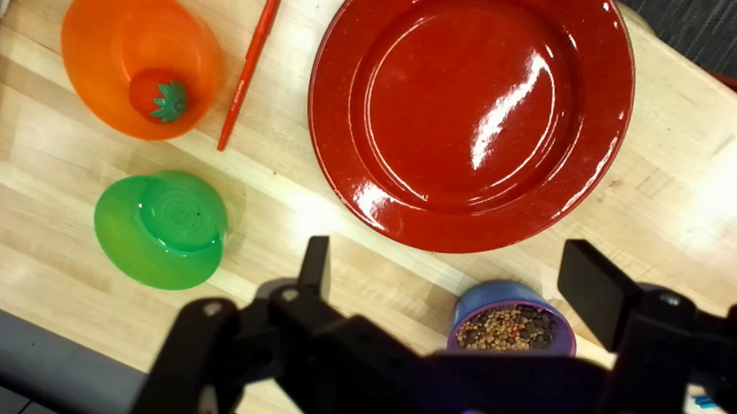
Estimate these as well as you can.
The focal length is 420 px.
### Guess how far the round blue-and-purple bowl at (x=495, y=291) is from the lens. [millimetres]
About 411 mm.

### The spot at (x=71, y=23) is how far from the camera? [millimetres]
Roughly 326 mm.

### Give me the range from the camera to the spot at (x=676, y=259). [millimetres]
Estimated at 411 mm.

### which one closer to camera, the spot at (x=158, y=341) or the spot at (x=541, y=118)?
I'd say the spot at (x=541, y=118).

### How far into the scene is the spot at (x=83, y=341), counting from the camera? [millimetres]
It's roughly 511 mm from the lens.

